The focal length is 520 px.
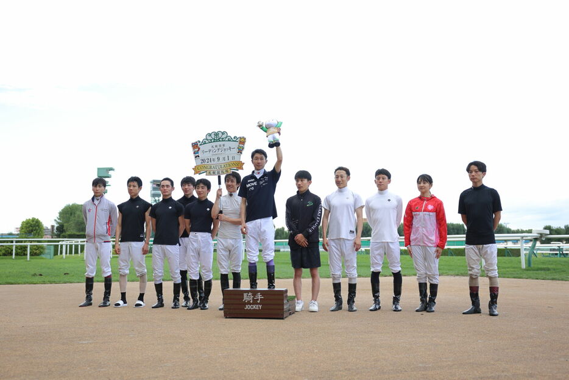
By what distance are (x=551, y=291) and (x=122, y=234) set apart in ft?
26.4

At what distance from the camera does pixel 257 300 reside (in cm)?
683

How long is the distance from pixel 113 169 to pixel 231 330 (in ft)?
109

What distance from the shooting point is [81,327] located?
6016 mm

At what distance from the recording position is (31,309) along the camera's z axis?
7883 millimetres

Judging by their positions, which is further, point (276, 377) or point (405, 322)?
point (405, 322)

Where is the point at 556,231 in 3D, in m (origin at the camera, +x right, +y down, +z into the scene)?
(18.17, 2.77, 34.66)

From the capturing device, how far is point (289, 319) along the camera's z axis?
21.8ft

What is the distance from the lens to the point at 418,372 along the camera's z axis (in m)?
3.85

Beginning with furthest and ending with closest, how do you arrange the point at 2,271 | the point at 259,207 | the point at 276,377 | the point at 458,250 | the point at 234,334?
the point at 458,250, the point at 2,271, the point at 259,207, the point at 234,334, the point at 276,377

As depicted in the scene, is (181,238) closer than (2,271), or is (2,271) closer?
(181,238)

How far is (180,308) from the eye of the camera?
8141mm

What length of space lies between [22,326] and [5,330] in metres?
0.37

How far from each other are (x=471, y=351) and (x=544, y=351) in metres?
0.64

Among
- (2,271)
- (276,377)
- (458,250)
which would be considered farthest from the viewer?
(458,250)

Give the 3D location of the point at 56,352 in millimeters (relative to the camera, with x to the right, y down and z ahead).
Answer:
(-2019, 1444, 4605)

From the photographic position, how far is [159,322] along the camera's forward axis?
254 inches

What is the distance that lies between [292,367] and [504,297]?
6.55 m

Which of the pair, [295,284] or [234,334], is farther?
[295,284]

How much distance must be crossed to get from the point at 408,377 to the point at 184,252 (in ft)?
18.1

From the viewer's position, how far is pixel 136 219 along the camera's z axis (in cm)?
856

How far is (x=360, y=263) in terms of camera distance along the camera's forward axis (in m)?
22.0

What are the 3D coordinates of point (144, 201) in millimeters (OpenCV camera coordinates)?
(-2364, 196, 8773)
